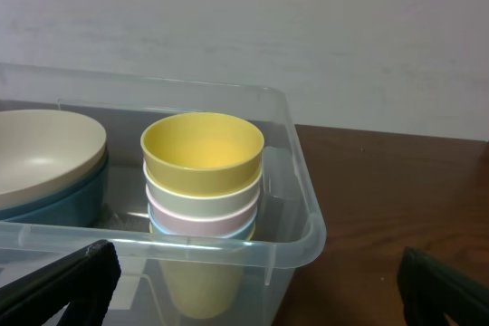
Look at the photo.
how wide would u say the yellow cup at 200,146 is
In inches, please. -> 2.6 in
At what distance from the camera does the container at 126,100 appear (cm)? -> 37.1 cm
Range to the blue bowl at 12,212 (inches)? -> 9.0 in
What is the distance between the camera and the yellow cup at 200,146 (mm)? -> 214 mm
